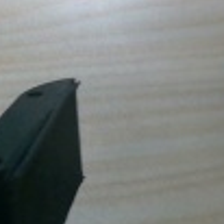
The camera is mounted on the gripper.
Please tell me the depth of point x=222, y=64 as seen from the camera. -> It's roughly 7.4 inches from the lens.
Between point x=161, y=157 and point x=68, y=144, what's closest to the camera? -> Point x=68, y=144 is nearer the lens.
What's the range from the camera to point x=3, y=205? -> It's about 2.9 inches away.
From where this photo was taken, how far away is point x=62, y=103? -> Roughly 3.6 inches from the viewpoint.
